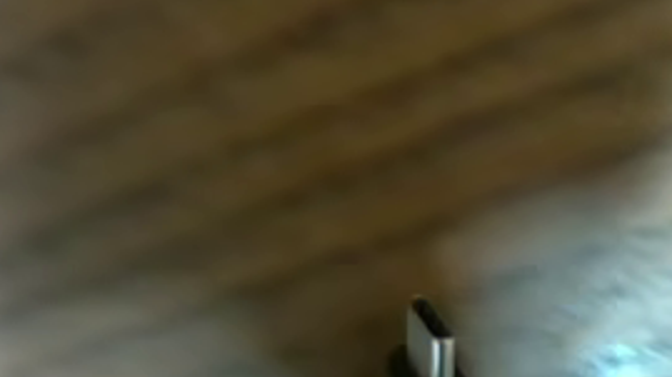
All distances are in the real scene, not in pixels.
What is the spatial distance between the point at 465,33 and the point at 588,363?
0.04m

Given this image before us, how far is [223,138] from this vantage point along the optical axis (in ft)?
0.26

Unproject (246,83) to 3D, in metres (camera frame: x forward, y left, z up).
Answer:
(0.075, 0.008, 0.009)

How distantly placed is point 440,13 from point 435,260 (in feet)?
0.08

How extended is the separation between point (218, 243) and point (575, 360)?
0.04m

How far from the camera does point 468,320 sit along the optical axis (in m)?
0.08

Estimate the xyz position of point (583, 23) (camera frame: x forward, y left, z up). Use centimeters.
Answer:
(6.9, -2.2, 1.4)

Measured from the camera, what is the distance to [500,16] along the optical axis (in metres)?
0.07

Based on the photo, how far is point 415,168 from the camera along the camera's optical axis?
0.08 metres

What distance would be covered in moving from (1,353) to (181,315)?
0.02m

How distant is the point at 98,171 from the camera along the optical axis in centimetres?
8.1

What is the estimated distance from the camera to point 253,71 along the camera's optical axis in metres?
0.07

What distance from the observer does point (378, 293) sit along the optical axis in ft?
0.27

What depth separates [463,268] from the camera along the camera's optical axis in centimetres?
8.0

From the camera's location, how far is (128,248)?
0.08 m

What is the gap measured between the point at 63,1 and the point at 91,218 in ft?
0.07

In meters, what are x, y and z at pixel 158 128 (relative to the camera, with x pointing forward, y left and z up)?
(0.078, 0.016, 0.005)
